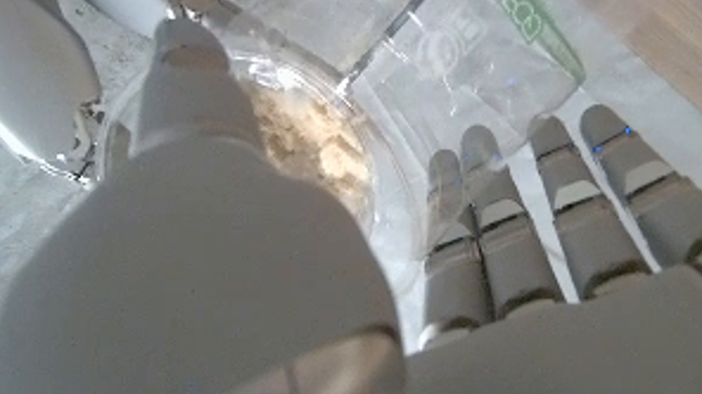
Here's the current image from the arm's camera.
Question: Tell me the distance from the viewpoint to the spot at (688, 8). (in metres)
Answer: approximately 0.396 metres

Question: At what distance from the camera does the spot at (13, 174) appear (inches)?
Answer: approximately 40.5 inches

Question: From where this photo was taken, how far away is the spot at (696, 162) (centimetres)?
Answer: approximately 56.0 centimetres

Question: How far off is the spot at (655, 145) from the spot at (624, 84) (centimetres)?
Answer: approximately 9.3 centimetres

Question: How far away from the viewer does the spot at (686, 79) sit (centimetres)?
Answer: approximately 52.7 centimetres

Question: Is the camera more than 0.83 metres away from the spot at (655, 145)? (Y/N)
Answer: N

